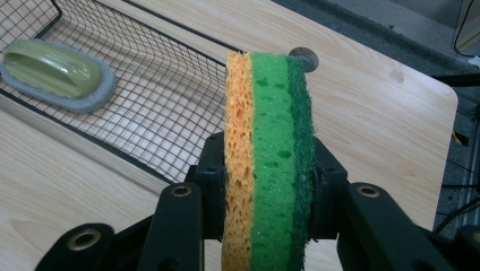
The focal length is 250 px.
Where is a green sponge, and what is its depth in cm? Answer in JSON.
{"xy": [277, 164], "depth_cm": 7.3}
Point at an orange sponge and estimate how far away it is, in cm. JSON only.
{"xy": [237, 164], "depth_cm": 7.6}
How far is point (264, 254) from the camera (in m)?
0.07
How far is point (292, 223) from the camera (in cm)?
7.1
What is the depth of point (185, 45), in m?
0.28
